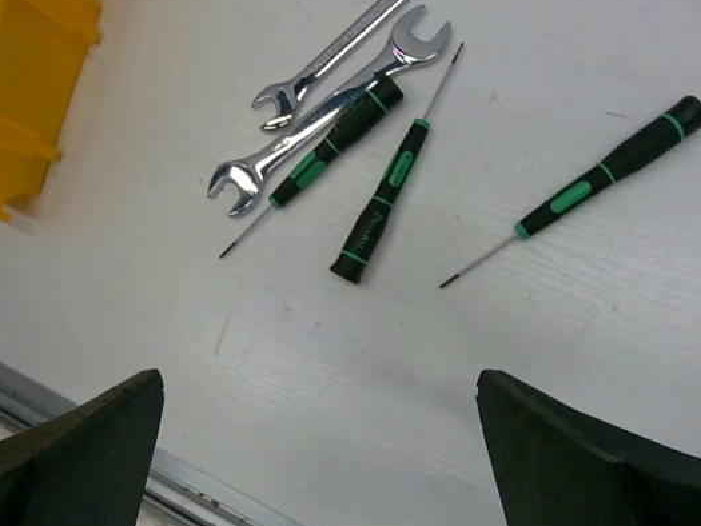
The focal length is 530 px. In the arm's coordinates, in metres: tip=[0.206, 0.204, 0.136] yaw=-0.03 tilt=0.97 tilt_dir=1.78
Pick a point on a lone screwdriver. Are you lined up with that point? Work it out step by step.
Lone screwdriver: pixel (598, 180)
Spot straight below the gripper: (410, 369)
Error right in the image ≈ 0.097 m
Error up in the image ≈ 0.093 m
Image right, in the arm's axes = (cos(yaw), sin(yaw)) = (cos(-0.03), sin(-0.03)) = (1.000, -0.030)
Image up, in the arm's axes = (-sin(yaw), cos(yaw)) = (0.030, 1.000)
Move = error right * image right + error up * image up = 0.097 * (1.000, -0.030) + 0.093 * (0.030, 1.000) = (0.100, 0.090) m
New position = tip + move = (0.206, 0.204) + (0.100, 0.090) = (0.306, 0.294) m
Distance to move = sqrt(0.100^2 + 0.090^2) = 0.135 m
Lined up (within 0.02 m)? 0.135 >= 0.02, so no
